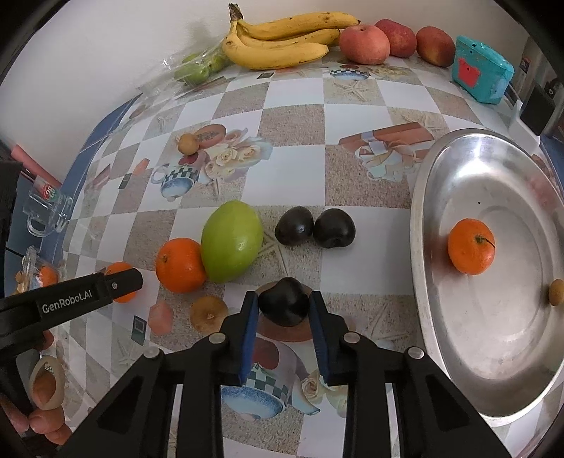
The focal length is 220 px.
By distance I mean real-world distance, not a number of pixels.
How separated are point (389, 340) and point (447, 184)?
0.122 meters

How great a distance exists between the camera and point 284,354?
0.403 ft

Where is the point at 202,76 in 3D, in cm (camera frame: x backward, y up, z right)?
(-26.6, 27.8, -13.1)

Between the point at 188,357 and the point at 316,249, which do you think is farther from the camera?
the point at 316,249

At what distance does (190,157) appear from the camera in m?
0.207

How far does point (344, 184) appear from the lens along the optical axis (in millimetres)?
154

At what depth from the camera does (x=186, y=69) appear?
245 mm

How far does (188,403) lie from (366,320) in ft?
0.357

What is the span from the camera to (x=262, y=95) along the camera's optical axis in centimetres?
21.4

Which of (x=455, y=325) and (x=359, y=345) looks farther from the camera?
(x=455, y=325)

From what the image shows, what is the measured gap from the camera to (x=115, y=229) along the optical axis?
8.04 inches

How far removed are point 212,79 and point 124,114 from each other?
27.7 cm

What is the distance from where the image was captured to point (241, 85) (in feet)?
0.775

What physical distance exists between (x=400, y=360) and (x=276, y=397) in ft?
0.287

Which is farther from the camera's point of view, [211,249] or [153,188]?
[153,188]

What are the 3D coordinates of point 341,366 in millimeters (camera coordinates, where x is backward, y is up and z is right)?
(-67, -45, 22)

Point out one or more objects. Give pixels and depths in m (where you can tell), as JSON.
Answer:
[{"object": "dark plum", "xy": [283, 301], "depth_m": 0.114}, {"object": "green mango", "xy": [232, 244], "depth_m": 0.124}, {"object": "steel tray", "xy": [440, 169], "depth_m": 0.116}, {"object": "small brown fruit", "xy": [556, 291]}, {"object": "teal box", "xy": [481, 70]}]

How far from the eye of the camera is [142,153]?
0.790ft
